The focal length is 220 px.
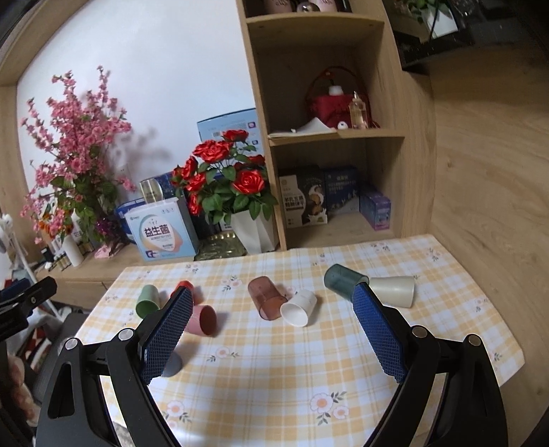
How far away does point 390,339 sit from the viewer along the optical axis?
6.8cm

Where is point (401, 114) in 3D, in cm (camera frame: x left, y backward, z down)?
(-37.9, -51.4, -32.6)

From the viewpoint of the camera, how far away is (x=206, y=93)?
2.660 feet

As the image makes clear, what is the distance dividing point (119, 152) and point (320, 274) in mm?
1153

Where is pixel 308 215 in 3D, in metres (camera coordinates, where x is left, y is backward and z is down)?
(-0.135, -0.876, -0.033)

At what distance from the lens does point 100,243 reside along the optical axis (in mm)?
1093

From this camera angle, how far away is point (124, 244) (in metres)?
1.04

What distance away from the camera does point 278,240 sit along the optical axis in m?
0.78

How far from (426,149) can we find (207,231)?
91.2 centimetres

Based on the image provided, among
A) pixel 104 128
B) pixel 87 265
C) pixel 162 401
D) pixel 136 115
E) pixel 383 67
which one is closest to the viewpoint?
pixel 162 401

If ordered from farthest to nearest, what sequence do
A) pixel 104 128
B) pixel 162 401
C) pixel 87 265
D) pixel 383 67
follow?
pixel 87 265 > pixel 104 128 > pixel 383 67 > pixel 162 401

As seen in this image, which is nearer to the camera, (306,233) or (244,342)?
(244,342)

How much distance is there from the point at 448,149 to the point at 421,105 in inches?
6.02

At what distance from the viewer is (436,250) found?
0.56m

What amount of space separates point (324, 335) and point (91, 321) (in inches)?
28.00

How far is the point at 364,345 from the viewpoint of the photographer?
1.155 ft

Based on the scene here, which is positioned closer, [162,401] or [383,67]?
[162,401]

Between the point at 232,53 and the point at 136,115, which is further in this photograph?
the point at 136,115

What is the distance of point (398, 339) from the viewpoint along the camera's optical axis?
0.209 feet

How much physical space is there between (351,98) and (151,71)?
3.006ft

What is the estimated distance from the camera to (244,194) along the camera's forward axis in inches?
23.72

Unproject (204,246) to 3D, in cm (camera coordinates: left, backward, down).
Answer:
(29.2, -88.3, 9.7)

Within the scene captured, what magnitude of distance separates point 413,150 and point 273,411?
0.74 metres
